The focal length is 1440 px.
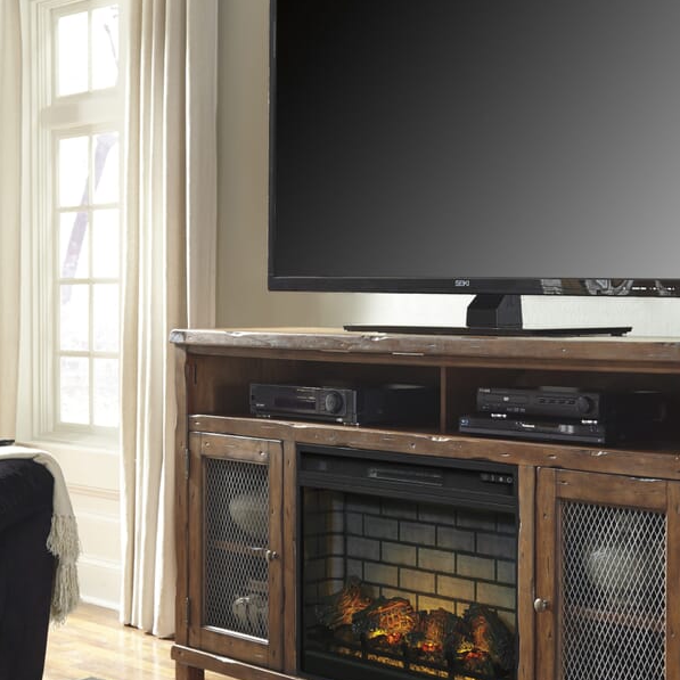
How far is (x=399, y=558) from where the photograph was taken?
3264 mm

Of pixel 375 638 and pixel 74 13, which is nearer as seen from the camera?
pixel 375 638

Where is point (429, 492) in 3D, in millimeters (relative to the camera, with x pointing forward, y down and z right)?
(3114, 331, 195)

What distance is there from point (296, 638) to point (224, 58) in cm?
189

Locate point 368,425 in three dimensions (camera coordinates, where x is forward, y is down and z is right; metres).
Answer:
(3.30, 0.20, 0.07)

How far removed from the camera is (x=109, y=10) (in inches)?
199

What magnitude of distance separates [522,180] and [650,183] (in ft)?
1.06

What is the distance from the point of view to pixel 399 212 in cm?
339

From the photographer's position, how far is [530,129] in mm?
3131

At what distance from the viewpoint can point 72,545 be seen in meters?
3.37

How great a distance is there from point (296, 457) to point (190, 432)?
0.41 metres

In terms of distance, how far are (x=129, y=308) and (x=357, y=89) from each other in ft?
4.47

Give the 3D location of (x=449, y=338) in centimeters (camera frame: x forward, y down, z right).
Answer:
(304, 0, 23)

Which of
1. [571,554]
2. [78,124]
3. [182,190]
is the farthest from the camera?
[78,124]

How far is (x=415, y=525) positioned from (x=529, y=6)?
3.83ft

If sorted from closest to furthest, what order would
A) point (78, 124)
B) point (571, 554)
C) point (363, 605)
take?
point (571, 554) < point (363, 605) < point (78, 124)

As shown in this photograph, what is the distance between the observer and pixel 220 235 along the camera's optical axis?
4459 mm

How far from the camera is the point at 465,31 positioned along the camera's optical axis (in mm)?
3238

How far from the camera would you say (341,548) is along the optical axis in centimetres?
338

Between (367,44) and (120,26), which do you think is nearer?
(367,44)

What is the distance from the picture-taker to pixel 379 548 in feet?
10.8

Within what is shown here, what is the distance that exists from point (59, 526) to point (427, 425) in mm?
884

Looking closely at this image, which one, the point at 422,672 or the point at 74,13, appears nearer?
the point at 422,672
